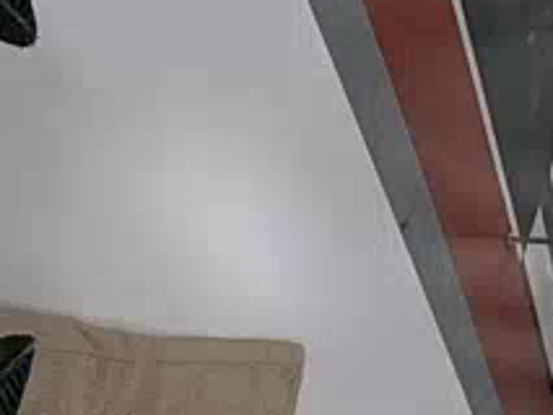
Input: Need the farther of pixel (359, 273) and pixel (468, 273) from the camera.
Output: pixel (468, 273)
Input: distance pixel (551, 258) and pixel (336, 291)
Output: 14.9 feet
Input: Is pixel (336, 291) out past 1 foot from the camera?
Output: yes
